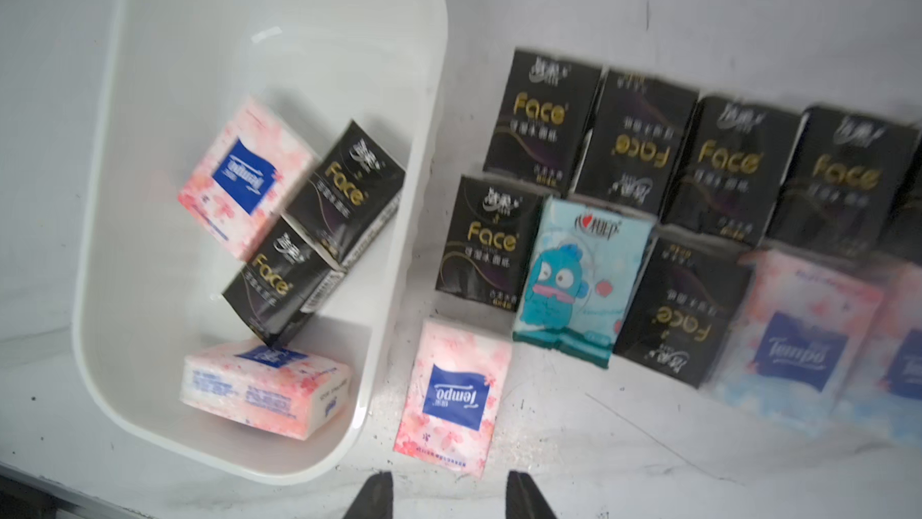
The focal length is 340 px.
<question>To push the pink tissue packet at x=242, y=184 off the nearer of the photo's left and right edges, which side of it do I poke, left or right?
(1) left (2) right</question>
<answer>2</answer>
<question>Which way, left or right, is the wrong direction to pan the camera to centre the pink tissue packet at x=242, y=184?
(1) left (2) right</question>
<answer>2</answer>
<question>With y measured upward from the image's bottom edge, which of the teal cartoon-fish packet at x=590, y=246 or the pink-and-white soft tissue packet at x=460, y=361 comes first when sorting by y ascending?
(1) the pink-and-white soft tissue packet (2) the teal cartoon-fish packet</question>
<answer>1</answer>
